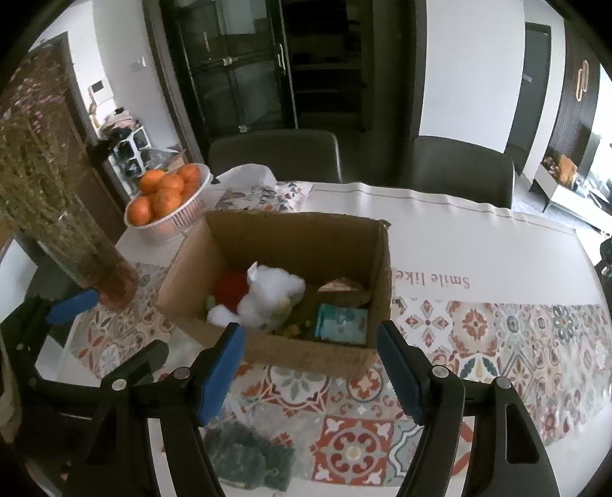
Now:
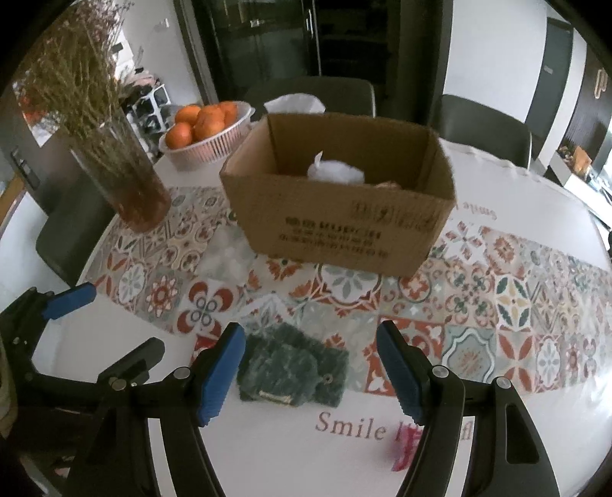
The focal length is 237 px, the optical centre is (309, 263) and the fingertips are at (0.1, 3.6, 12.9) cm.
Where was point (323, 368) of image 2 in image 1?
[270, 464]
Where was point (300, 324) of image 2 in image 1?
[252, 422]
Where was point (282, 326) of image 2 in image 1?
[235, 423]
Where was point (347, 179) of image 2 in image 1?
[284, 291]
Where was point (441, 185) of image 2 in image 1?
[383, 297]
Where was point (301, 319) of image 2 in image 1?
[253, 417]
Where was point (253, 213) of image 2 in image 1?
[194, 325]
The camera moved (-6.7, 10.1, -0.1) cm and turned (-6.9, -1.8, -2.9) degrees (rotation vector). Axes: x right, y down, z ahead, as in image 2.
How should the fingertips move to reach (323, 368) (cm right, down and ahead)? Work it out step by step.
Match in image 1: (270, 464)
Lens distortion: too large to triangulate
Estimated depth ≈ 23.9 cm
Right of the camera ≈ 1.5 cm
Down from the camera ≈ 11.5 cm
Offset = (right, down, depth) - fingertips = (1.5, 11.5, 23.9) - (0.1, 3.6, 12.9) = (1.4, 7.9, 11.0) cm
Between the fingers? no
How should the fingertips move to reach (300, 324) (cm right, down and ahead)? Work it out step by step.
Match in image 1: (252, 422)
Lens distortion: too large to triangulate
Estimated depth ≈ 28.8 cm
Right of the camera ≈ -1.1 cm
Down from the camera ≈ 7.7 cm
Offset = (right, down, depth) - fingertips = (-1.1, 7.7, 28.8) - (0.1, 3.6, 12.9) = (-1.2, 4.1, 15.9) cm
Between the fingers? no
